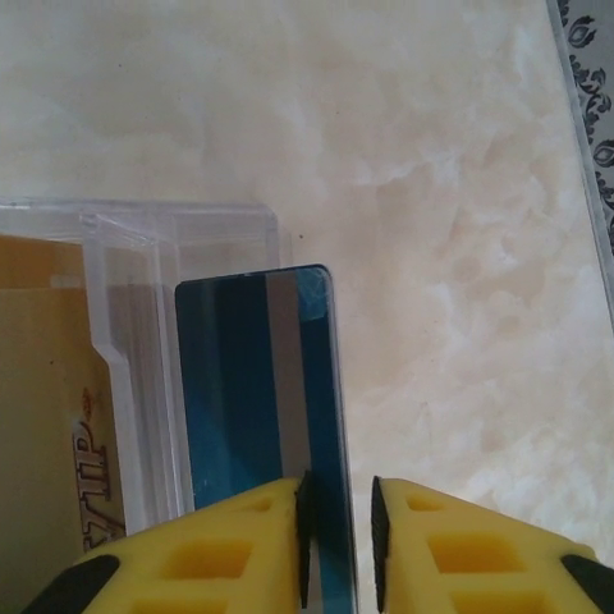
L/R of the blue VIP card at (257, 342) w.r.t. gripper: left
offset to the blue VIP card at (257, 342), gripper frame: 16 mm left, 25 mm up, 17 mm forward
